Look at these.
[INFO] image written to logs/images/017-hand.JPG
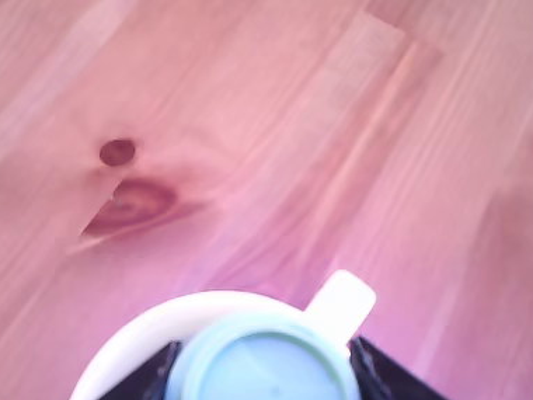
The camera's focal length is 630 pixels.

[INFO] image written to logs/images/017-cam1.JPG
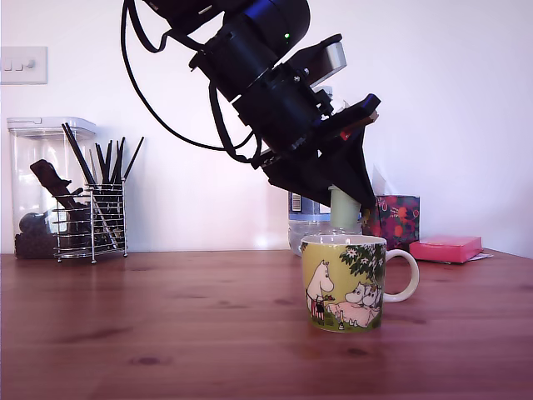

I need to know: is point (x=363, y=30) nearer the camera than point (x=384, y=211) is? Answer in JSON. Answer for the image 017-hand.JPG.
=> {"answer": false}
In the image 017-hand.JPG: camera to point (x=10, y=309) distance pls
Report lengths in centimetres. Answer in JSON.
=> {"answer_cm": 23.6}
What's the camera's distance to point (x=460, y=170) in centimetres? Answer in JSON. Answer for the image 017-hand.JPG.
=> {"answer_cm": 28.8}
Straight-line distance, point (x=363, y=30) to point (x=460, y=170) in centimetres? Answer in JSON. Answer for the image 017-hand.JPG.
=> {"answer_cm": 8.5}
